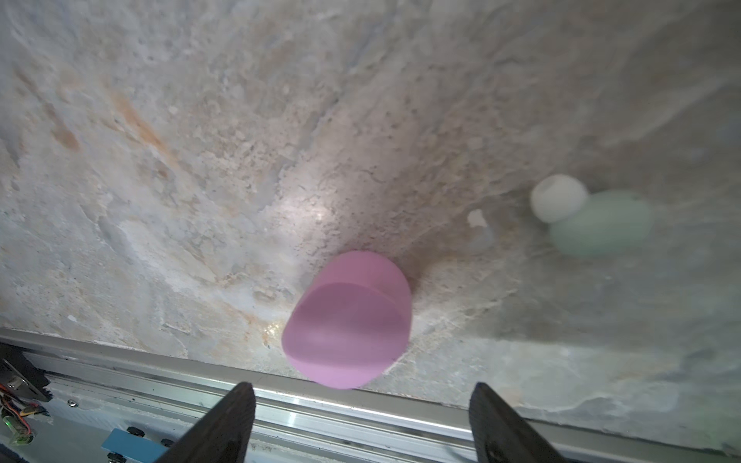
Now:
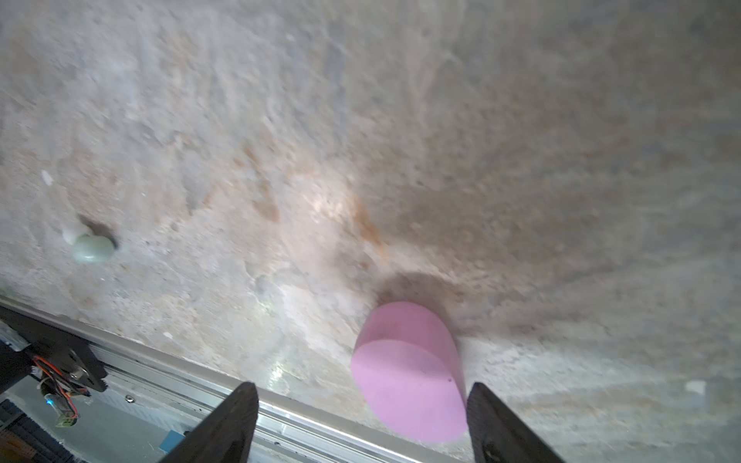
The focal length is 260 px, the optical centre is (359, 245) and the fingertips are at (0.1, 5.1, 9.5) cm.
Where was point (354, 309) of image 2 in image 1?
[182, 230]
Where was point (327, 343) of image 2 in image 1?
[184, 280]
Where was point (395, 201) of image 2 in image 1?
[145, 87]
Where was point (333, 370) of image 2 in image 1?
[204, 312]
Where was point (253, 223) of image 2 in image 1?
[64, 158]
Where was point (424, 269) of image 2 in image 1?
[205, 159]
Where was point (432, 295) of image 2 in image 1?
[227, 188]
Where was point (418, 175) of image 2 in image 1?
[145, 50]
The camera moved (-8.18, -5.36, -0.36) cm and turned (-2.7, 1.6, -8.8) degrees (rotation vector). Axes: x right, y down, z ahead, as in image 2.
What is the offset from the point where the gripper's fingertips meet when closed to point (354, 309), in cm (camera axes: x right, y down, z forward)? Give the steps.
Same point in image 1: (182, 230)
Lens distortion: small
Without the rotation = (182, 230) rotated by (2.7, -1.6, 8.8) degrees = (175, 189)
Parallax in x = 175 − 354 = -179 px
Pixels from centre = 175 − 359 = -184 px
Depth = (focal length × move right − pixels from centre × move ahead) ÷ parallax = (260 × (-8.18) − (-184) × (-0.36)) ÷ (-179) = (-2126.8 − 66.24) ÷ (-179) = -2193.04 ÷ (-179) = 12.3 cm
Right of the camera ≈ -0.2 cm
Down from the camera ≈ 2.8 cm
Offset = (right, down, depth) − fingertips = (-0.2, 2.8, 12.3) − (0.1, 5.1, 9.5) = (-0.3, -2.3, 2.8) cm
Between the fingers? no
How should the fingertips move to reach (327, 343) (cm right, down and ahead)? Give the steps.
Same point in image 1: (184, 280)
Lens distortion: small
Without the rotation = (184, 280) rotated by (2.7, -1.6, 8.8) degrees = (171, 240)
Parallax in x = 171 − 327 = -156 px
Pixels from centre = 171 − 359 = -188 px
Depth = (focal length × move right − pixels from centre × move ahead) ÷ parallax = (260 × (-8.18) − (-188) × (-0.36)) ÷ (-156) = (-2126.8 − 67.68) ÷ (-156) = -2194.48 ÷ (-156) = 14.1 cm
Right of the camera ≈ -1.7 cm
Down from the camera ≈ 5.0 cm
Offset = (right, down, depth) − fingertips = (-1.7, 5.0, 14.1) − (0.1, 5.1, 9.5) = (-1.8, -0.1, 4.6) cm
Between the fingers? no
